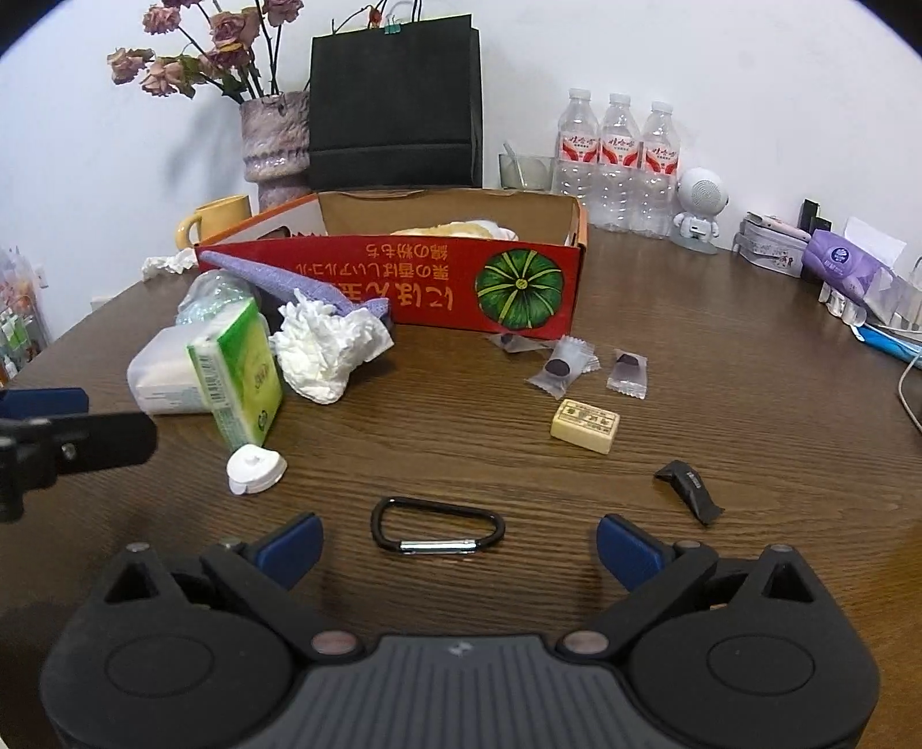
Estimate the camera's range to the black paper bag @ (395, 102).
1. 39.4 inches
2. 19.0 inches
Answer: 2
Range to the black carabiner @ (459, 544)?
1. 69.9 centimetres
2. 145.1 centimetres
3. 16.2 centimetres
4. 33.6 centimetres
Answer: 3
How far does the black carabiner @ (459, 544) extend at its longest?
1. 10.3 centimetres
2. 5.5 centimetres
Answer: 2
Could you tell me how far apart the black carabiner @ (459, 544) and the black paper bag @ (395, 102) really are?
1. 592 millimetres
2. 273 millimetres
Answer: 1
